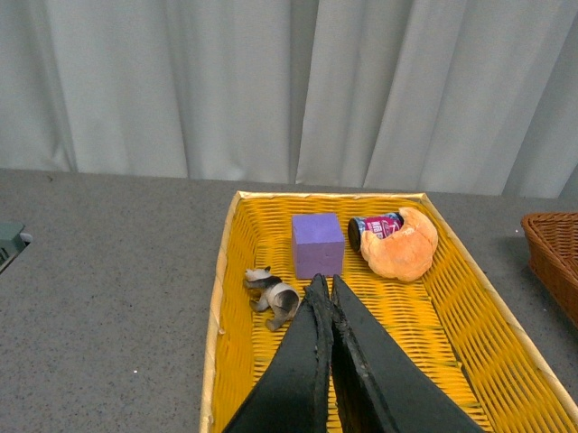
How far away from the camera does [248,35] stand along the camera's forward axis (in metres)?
0.508

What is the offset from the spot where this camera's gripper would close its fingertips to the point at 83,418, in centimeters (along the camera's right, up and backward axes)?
(-18.9, -15.3, -21.0)

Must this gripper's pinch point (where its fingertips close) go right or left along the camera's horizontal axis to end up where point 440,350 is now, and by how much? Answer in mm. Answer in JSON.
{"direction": "right", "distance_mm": 150}

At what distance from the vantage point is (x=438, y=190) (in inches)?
26.44

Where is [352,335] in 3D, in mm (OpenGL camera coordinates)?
(13, -23, -75)

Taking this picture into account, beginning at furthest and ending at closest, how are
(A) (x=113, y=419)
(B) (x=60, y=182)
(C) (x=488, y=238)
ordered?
(B) (x=60, y=182) > (C) (x=488, y=238) > (A) (x=113, y=419)

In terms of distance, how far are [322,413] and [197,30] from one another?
0.585m

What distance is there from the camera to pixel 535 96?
1.855 feet

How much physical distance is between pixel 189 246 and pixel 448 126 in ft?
1.513

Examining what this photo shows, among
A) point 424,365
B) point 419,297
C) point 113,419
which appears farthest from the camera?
point 419,297

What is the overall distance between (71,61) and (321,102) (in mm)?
386

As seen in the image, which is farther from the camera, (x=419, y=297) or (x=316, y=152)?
(x=316, y=152)

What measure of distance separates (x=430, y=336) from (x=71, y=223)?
51.5 cm

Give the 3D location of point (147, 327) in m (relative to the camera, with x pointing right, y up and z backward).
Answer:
(-0.153, -0.115, -0.391)

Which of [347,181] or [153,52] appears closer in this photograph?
[153,52]

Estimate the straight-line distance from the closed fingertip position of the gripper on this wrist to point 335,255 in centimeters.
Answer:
33.4

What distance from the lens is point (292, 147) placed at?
627 mm

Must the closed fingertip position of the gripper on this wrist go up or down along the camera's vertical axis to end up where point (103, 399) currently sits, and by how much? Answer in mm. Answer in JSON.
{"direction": "down", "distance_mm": 144}

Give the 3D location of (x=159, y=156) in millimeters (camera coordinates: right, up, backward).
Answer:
(-226, 115, -630)

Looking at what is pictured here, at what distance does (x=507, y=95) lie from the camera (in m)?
0.556

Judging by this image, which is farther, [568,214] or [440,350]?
[568,214]

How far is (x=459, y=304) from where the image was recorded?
1.303 ft

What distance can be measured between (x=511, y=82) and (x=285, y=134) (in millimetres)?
356

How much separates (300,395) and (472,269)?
394 millimetres

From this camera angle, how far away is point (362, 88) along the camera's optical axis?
1.855 feet

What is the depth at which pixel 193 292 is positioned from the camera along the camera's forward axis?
0.435 m

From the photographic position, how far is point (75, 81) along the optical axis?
1.849 ft
